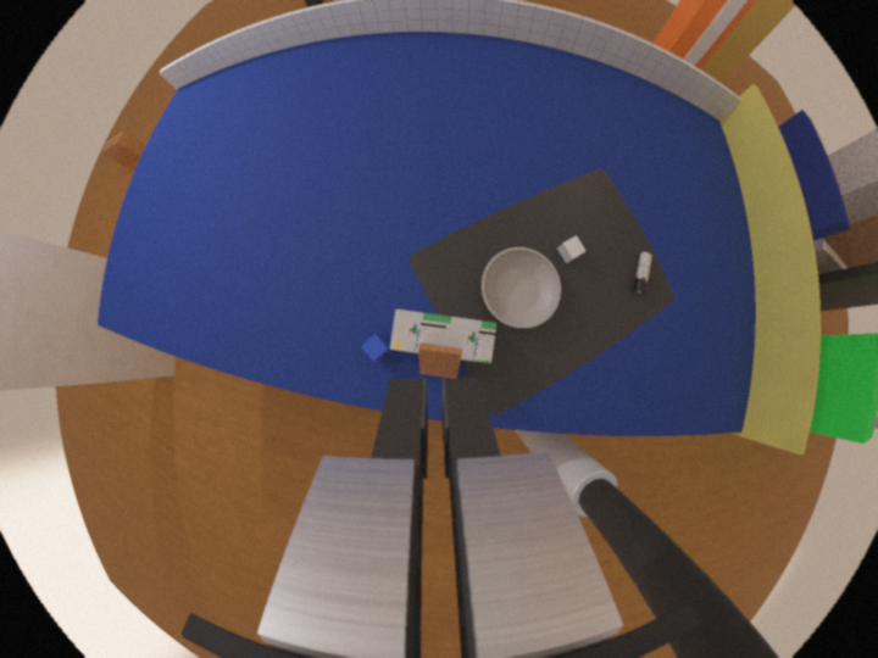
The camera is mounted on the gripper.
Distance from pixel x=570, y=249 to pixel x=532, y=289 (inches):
3.4 in
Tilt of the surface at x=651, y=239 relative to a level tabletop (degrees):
0 deg
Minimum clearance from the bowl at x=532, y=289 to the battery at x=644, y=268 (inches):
5.8 in
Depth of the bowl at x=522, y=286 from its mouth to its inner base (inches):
1.0 in
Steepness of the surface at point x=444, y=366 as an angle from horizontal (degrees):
62 deg
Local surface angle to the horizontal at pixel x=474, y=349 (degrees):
0 deg
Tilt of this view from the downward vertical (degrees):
3 deg
